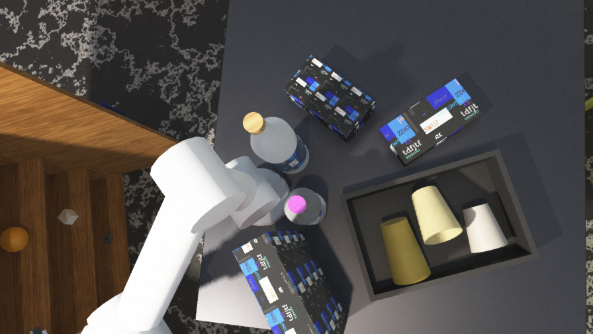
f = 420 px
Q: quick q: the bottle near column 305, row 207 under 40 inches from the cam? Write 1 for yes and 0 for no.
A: 1
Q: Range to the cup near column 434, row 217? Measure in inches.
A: Roughly 28.9 inches.
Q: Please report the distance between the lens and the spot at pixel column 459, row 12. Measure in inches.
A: Looks like 34.8 inches.
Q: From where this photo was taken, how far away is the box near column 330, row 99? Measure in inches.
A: 33.0 inches, roughly.
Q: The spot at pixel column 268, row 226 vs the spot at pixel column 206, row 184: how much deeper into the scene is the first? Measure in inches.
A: 13.9 inches, approximately.
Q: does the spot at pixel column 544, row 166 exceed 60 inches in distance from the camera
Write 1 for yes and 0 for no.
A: 0
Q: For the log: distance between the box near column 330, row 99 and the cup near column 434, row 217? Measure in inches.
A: Approximately 11.8 inches.
